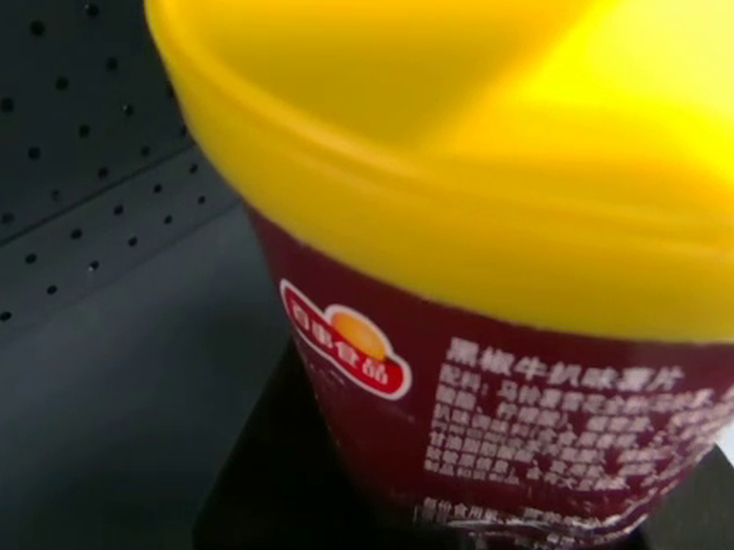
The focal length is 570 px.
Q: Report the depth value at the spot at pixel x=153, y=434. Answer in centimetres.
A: 27.9cm
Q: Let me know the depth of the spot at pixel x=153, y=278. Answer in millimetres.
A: 338mm
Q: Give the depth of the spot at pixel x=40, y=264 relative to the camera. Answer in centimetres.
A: 30.1cm
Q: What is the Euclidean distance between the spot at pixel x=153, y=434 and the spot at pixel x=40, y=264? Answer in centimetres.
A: 10.6cm
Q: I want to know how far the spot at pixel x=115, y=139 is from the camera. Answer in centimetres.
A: 30.1cm
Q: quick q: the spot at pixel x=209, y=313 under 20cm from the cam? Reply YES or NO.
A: NO
